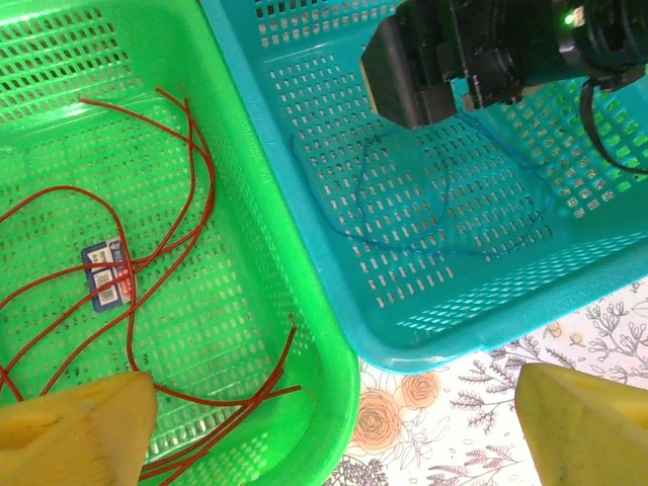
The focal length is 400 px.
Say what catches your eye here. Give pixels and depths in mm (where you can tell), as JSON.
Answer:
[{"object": "red cable", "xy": [210, 196]}, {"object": "teal basket", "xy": [457, 314]}, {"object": "blue-and-white label", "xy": [106, 275], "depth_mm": 302}]

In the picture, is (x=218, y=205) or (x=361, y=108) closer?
(x=218, y=205)

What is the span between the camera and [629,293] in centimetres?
32.4

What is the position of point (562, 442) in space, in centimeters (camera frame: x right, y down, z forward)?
(4.6, 3.9, 7.7)

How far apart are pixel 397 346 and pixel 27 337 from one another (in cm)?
26.8

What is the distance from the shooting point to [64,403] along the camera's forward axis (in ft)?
0.249

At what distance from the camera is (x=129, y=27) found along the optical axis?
312mm

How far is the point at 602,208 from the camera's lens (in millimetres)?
306

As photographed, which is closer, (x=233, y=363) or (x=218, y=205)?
(x=233, y=363)

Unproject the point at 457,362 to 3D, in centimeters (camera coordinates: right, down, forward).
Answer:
(9.8, 9.1, 29.8)

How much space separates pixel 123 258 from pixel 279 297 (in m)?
0.137

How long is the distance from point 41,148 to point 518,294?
394 millimetres

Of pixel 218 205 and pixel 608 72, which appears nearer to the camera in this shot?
pixel 608 72

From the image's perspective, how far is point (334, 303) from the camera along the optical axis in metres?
0.203

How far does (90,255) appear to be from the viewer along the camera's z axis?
1.006ft

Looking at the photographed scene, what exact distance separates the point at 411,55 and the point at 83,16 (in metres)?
0.256

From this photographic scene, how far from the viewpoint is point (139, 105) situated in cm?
35.8

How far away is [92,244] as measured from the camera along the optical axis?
12.28 inches
